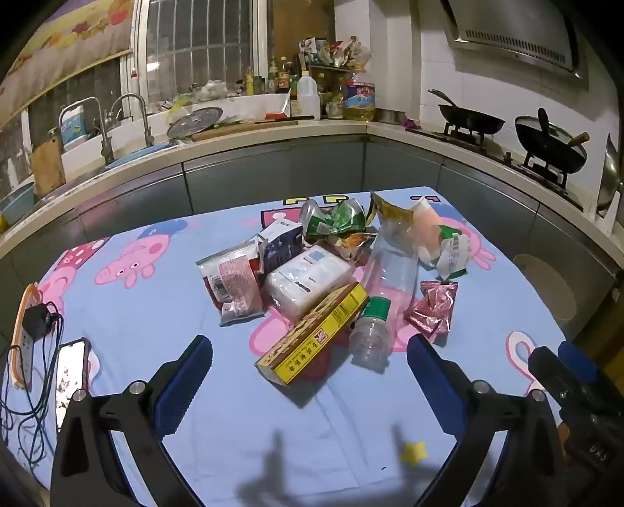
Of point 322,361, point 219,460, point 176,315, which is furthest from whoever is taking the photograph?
point 176,315

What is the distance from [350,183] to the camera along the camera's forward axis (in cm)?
105.8

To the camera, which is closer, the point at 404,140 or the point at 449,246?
the point at 449,246

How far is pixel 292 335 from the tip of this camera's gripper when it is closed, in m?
0.111

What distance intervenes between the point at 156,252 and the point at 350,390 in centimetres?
42.2

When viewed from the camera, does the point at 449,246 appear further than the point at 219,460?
Yes

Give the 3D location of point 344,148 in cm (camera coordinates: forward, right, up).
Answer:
(92.6, 15.0, 51.5)

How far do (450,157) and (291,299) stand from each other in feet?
2.484

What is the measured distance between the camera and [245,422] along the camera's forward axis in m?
0.194

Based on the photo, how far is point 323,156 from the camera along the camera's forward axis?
0.898 metres

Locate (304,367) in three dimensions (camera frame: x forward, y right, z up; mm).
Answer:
(194, -4, -86)

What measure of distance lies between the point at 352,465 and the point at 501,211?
791 millimetres

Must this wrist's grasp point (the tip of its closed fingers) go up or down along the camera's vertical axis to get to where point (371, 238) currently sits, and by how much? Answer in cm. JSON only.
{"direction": "up", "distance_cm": 7.9}

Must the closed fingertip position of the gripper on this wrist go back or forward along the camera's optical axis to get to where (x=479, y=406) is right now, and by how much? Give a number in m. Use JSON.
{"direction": "back", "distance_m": 0.076}

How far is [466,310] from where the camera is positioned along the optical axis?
0.291m

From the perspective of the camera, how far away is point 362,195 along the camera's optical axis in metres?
0.550

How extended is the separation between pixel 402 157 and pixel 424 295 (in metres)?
0.750

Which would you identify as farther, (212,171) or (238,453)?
(212,171)

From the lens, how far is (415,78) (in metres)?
0.954

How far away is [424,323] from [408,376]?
0.224ft

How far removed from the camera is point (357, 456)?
16.7 cm

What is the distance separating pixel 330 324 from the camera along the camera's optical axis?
21.8 cm

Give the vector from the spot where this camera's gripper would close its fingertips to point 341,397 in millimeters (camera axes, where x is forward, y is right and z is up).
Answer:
(87, 34, -98)

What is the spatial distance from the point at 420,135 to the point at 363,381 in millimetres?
890

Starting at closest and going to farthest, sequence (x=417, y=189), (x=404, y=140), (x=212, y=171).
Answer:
(x=417, y=189), (x=212, y=171), (x=404, y=140)

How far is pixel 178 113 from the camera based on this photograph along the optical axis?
0.877m

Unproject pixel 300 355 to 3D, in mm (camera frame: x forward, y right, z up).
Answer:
(196, -8, -75)
